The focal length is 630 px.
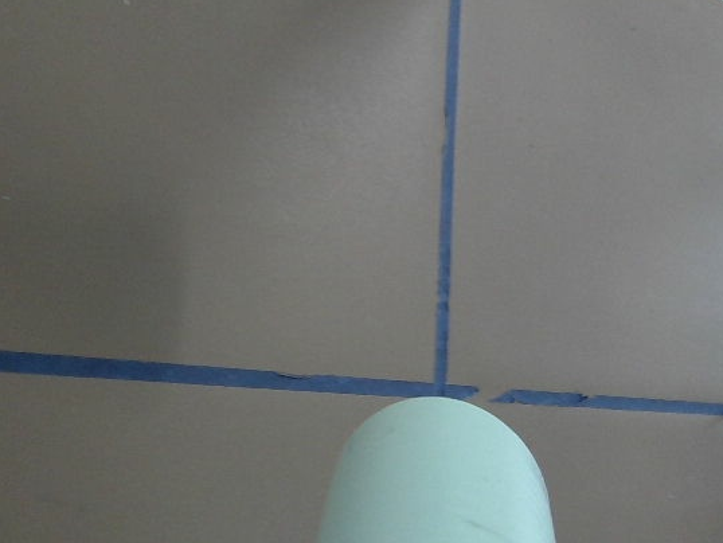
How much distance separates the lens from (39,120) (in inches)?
12.69

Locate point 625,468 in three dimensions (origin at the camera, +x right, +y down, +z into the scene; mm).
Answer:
(200, 149, 461)

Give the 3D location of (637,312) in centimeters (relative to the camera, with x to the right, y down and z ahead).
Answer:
(22.1, 3.3, 49.3)

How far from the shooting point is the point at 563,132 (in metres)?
0.49

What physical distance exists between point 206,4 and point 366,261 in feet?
0.58

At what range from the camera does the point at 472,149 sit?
1.451 feet

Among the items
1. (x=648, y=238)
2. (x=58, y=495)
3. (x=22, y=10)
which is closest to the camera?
(x=58, y=495)

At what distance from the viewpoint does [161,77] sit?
353 mm

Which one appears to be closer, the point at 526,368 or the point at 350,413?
the point at 350,413

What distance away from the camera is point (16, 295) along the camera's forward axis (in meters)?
0.30

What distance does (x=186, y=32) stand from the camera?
36.3 centimetres

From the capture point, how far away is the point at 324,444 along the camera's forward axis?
360 mm

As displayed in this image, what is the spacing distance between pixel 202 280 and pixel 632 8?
449 mm

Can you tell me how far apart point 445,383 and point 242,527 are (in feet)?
0.50

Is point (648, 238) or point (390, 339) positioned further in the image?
point (648, 238)

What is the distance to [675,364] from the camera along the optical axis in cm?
50.4

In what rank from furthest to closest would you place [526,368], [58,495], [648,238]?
1. [648,238]
2. [526,368]
3. [58,495]

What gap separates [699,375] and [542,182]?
221 mm

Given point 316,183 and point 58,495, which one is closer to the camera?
point 58,495

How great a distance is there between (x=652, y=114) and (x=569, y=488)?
0.33 m

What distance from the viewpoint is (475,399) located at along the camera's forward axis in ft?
1.35

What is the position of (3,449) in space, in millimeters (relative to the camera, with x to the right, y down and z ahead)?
(-165, 82, 292)

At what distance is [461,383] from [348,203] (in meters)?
0.14
